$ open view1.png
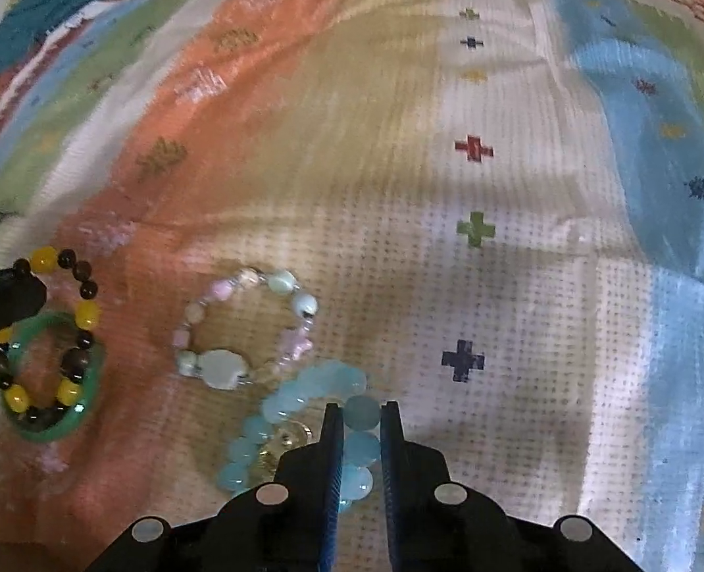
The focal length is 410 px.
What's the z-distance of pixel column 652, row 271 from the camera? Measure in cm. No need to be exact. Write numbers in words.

Fifteen centimetres.

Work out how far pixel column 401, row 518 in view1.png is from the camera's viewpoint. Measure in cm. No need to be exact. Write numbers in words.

Seven centimetres.

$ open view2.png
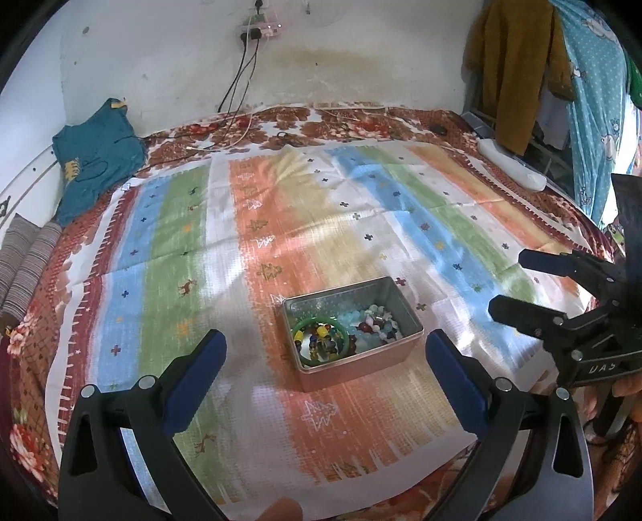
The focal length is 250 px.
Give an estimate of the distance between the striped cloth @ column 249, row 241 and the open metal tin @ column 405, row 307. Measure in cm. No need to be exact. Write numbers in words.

Twenty-nine centimetres.

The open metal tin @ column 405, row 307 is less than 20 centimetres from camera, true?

No.

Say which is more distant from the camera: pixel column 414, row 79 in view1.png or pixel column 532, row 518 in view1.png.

Pixel column 414, row 79 in view1.png.

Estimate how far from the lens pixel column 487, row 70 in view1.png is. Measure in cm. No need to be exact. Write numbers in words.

Twenty-three centimetres.

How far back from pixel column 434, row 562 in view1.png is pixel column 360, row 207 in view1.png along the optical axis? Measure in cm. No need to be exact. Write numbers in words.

Twelve centimetres.

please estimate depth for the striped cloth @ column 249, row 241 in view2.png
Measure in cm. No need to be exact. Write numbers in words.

Forty-two centimetres.

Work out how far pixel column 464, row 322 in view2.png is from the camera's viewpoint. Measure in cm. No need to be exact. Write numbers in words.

Thirty-three centimetres.

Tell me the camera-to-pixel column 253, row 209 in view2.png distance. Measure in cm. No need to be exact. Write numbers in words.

Fifty centimetres.

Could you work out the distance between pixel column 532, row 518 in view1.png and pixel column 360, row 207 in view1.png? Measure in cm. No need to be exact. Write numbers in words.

Fifteen centimetres.

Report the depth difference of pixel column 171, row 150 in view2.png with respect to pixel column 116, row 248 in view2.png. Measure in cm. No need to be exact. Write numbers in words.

Thirty-one centimetres.

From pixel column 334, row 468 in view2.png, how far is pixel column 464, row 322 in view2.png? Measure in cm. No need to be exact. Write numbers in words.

Twenty-eight centimetres.

